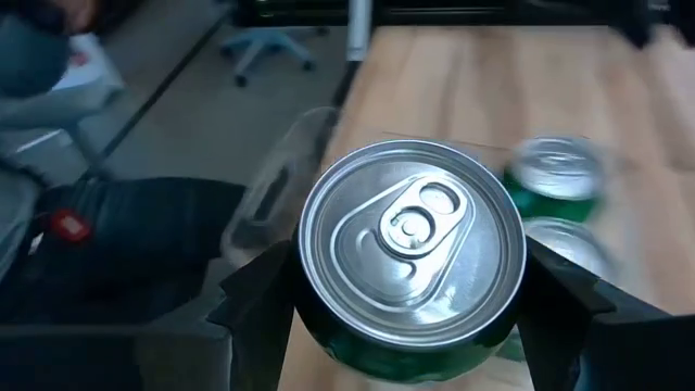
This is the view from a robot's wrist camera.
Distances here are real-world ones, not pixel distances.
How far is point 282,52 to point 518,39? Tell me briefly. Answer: Looks like 175.0 centimetres.
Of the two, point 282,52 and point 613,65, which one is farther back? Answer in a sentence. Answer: Point 282,52 is farther.
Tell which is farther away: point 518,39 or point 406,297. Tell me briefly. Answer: Probably point 518,39.
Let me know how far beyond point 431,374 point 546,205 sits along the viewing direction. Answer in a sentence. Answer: It's 13.1 centimetres deeper.
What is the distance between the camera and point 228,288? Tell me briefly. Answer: 7.3 centimetres or so.
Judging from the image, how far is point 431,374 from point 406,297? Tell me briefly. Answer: approx 2.0 centimetres
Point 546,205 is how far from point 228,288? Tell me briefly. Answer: roughly 20.3 centimetres
